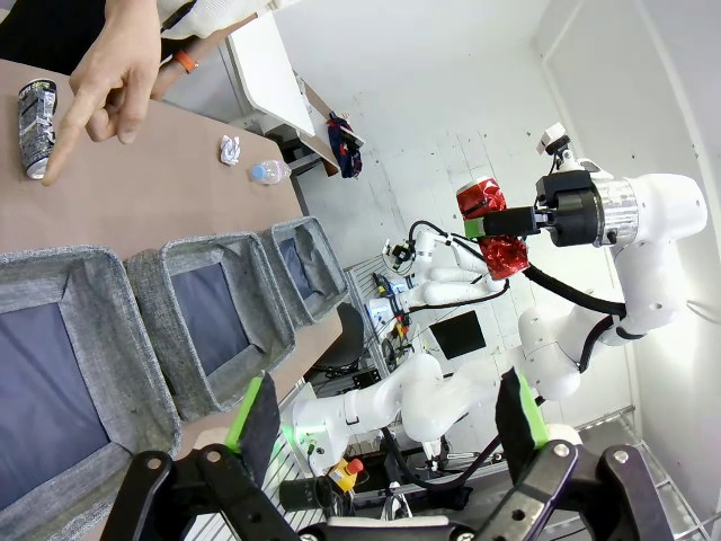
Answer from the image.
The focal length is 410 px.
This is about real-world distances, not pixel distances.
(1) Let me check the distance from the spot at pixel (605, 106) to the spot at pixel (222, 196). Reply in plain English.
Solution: My estimate is 2.76 metres.
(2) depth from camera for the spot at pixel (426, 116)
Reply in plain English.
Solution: 3.40 metres or so.
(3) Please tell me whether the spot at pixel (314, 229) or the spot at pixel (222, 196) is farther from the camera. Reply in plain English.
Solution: The spot at pixel (314, 229) is further away.
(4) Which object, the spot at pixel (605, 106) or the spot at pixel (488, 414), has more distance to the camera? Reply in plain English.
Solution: The spot at pixel (488, 414) is farther.
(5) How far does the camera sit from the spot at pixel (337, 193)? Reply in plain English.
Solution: It's about 3.68 metres away.
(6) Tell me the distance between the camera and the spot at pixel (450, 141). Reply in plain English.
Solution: The spot at pixel (450, 141) sits about 3.40 metres away.
